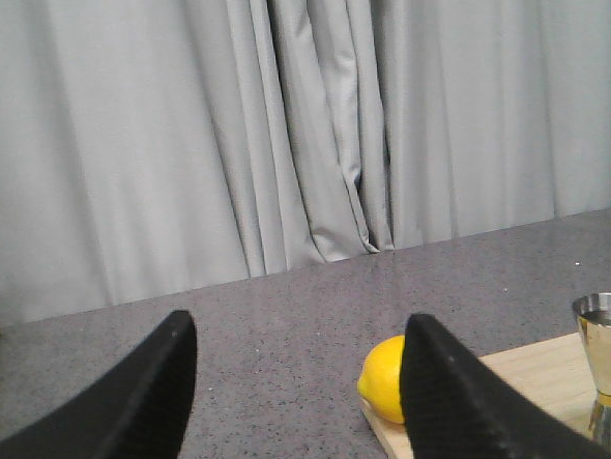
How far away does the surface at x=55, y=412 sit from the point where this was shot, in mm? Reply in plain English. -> The surface at x=55, y=412 has a depth from the camera of 74 mm.
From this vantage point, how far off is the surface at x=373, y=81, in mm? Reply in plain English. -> The estimated depth of the surface at x=373, y=81 from the camera is 711 mm.
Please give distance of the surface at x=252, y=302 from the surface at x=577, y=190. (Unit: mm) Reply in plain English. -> The actual distance between the surface at x=252, y=302 and the surface at x=577, y=190 is close to 592 mm.
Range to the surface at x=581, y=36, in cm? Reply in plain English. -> The estimated depth of the surface at x=581, y=36 from the camera is 79.7 cm.
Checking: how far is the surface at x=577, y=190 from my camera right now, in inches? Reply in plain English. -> Along the camera's viewing axis, the surface at x=577, y=190 is 34.7 in out.
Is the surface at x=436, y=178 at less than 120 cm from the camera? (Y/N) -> Y.
